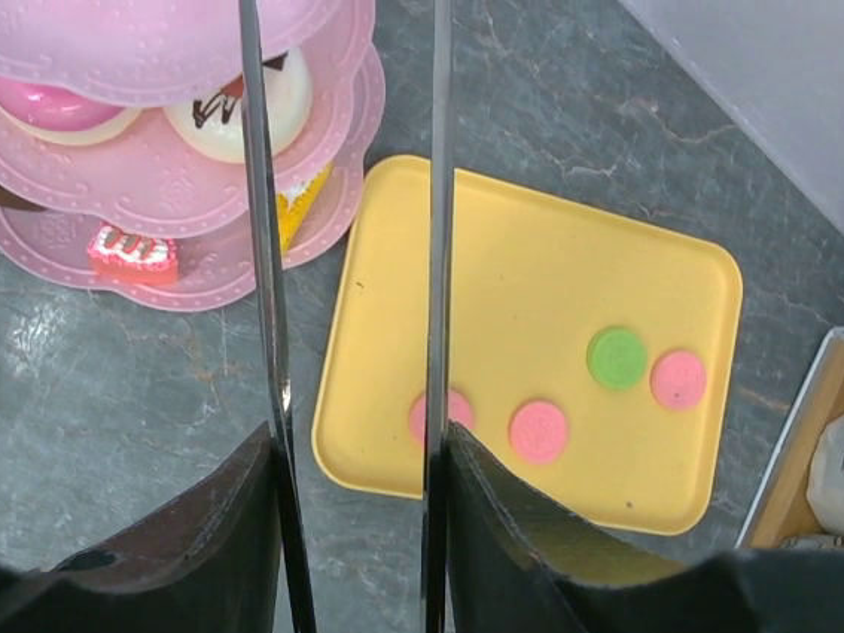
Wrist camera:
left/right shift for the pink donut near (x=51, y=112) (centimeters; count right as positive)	-12.8
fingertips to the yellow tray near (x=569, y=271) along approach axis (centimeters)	25.8
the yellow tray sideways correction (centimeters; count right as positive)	14.7
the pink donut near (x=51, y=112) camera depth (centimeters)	26.1
